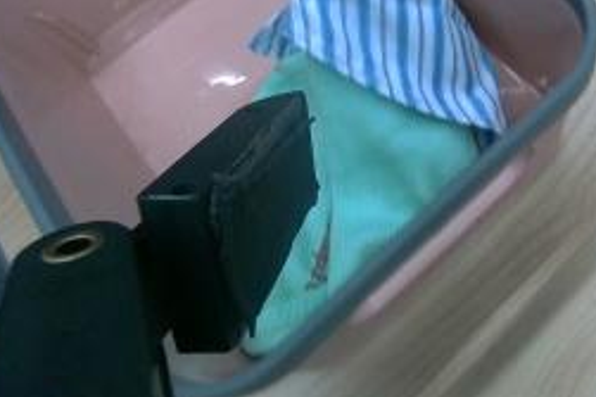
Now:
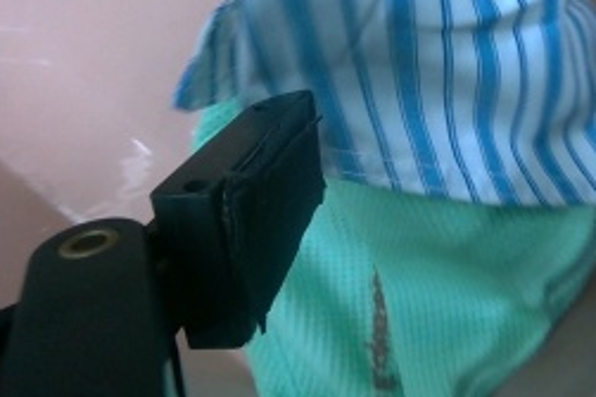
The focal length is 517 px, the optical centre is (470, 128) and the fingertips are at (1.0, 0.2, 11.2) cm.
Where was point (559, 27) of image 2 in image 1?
[442, 14]
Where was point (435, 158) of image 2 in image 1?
[373, 67]
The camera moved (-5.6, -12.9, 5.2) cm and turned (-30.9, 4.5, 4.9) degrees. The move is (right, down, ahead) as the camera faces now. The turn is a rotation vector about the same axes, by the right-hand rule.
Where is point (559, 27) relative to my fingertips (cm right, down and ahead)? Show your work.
Match in image 1: (442, 14)
Lens distortion: small
Without the rotation = (442, 14) rotated by (30.9, -4.5, -4.9) degrees = (355, -356)
Shift in y = -356 - 27 = -383 px
Pixels from centre = -356 - 128 = -484 px
Depth = (focal length · move down - pixels from centre · move ahead) / shift = (517 · (-12.9) - (-484) · 5.2) / (-383) = (-6669.3 - (-2516.8)) / (-383) = -4152.5 / (-383) = 10.8 cm
Right of the camera = (x - centre x) · depth / focal length = (559 - 470) · 10.8 / 517 = 1.9 cm
Down from the camera = (y - centre y) · depth / focal length = (27 - 128) · 10.8 / 517 = -2.1 cm
From the fingertips = (right, down, depth) - fingertips = (1.9, -2.1, 10.8) - (1.0, 0.2, 11.2) = (0.9, -2.3, -0.4) cm
Between the fingers? no
